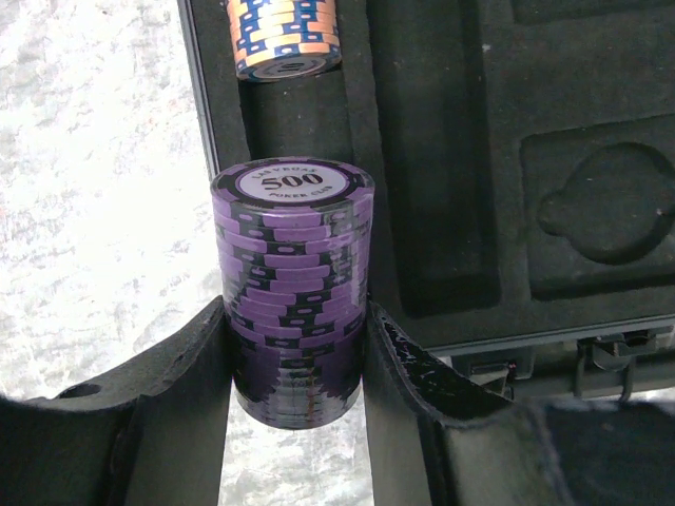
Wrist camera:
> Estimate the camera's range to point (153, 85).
8.6 inches.
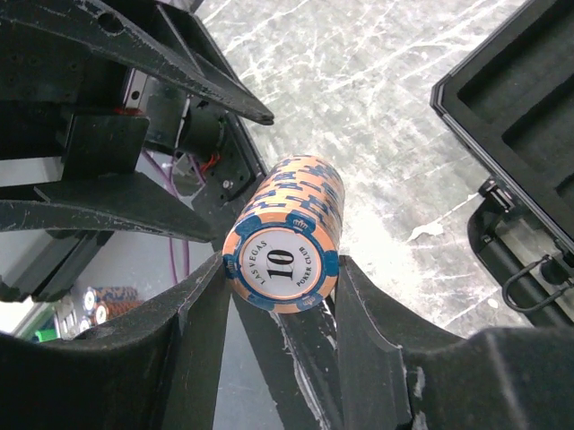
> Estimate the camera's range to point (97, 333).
2.9 inches.
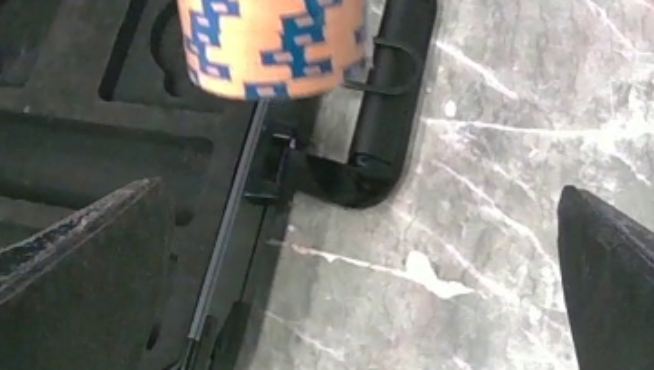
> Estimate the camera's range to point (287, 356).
14.4 inches.
